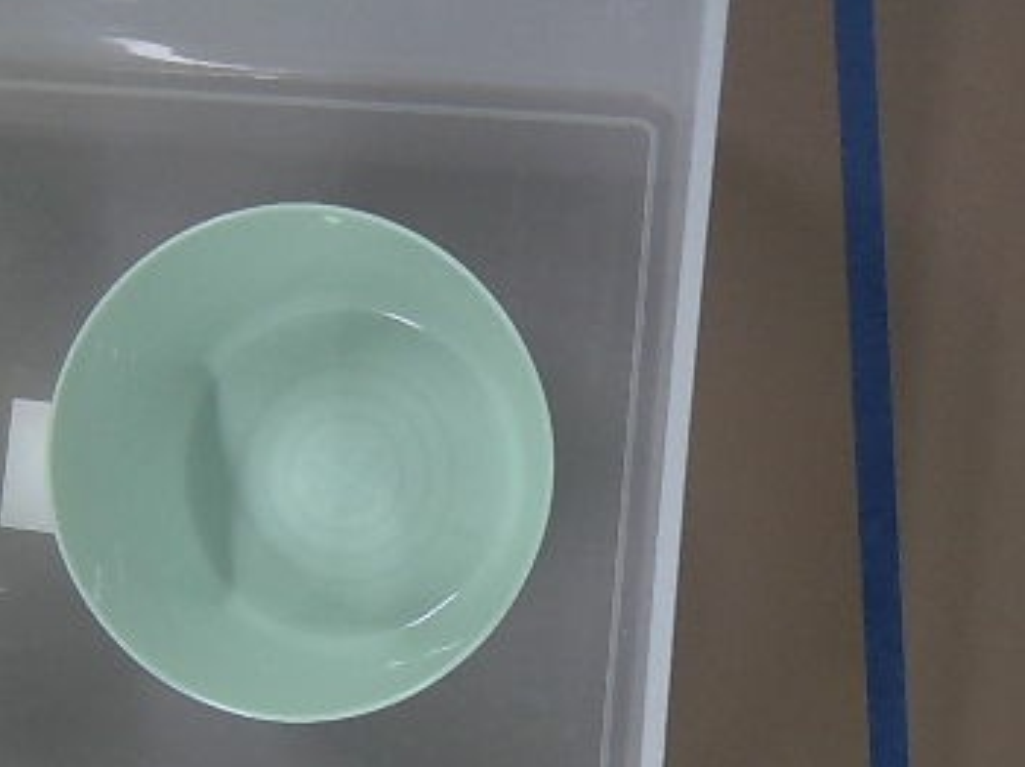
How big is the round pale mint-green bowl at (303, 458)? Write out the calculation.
True size ≈ 12.0 cm
Edge pixels: (301, 206), (301, 721)
Size in the image = 721 - 206 = 515 px
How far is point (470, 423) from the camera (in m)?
0.357
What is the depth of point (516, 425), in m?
0.350
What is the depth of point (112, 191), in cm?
36.4
